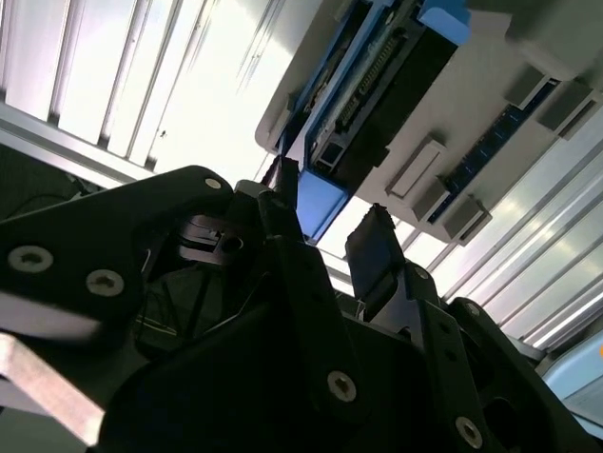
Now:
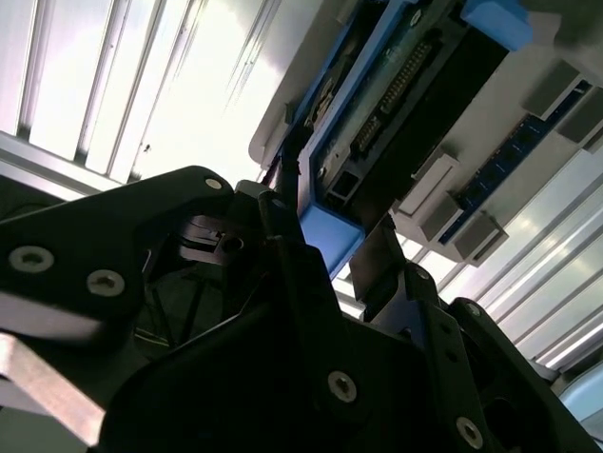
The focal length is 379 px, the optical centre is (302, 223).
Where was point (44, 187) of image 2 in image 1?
[71, 168]
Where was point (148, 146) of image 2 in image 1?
[164, 132]
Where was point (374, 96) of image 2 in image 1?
[355, 80]
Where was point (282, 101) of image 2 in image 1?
[285, 91]
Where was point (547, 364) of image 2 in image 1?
[534, 344]
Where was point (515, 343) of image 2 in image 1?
[503, 322]
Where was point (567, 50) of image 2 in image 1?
[515, 45]
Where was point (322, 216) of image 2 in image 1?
[313, 179]
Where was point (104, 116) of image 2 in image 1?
[125, 104]
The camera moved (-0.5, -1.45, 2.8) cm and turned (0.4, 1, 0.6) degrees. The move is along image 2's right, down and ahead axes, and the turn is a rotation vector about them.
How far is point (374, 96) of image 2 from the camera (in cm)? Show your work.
Same point in image 1: (355, 80)
Lens distortion: small
Corrected for the turn = (355, 80) rotated by (-0.4, -1, -0.6) degrees = (347, 83)
Shift in x = 347 − 374 = -27 px
Pixels from centre = 347 − 302 = 45 px
Depth = (focal length × move right − pixels from centre × move ahead) / shift = (379 × (-0.5) − 45 × 2.8) / (-27) = (-189.5 − 126) / (-27) = -315.5 / (-27) = 11.7 cm
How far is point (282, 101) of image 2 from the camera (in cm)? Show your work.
Same point in image 1: (285, 91)
Lens distortion: small
Corrected for the turn = (285, 91) rotated by (-0.4, -1, -0.6) degrees = (277, 94)
Shift in y = 94 − 101 = -7 px, too small to triangulate
Depth by eye ≈ 25.7 cm
